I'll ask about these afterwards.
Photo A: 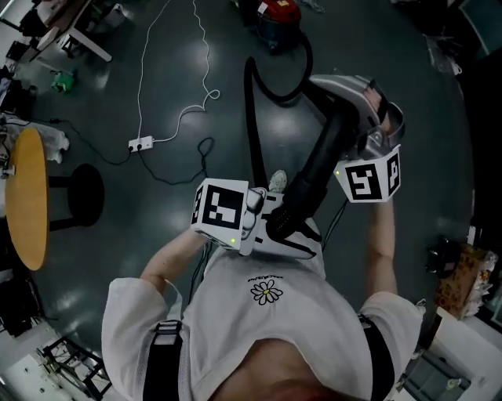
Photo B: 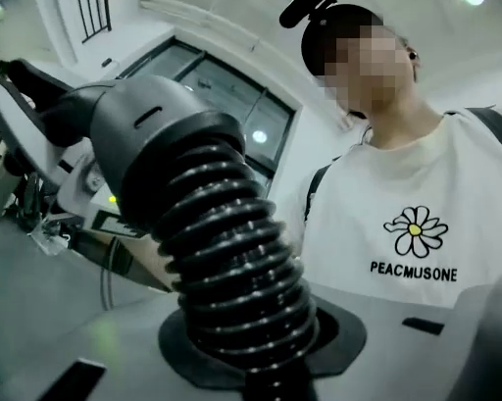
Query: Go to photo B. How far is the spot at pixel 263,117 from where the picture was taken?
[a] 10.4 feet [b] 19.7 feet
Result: a
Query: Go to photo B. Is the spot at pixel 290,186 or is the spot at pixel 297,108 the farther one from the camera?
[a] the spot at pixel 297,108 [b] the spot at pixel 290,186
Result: a
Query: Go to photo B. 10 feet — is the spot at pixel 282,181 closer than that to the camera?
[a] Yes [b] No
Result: a
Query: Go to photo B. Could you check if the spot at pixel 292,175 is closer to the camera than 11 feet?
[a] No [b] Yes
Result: b
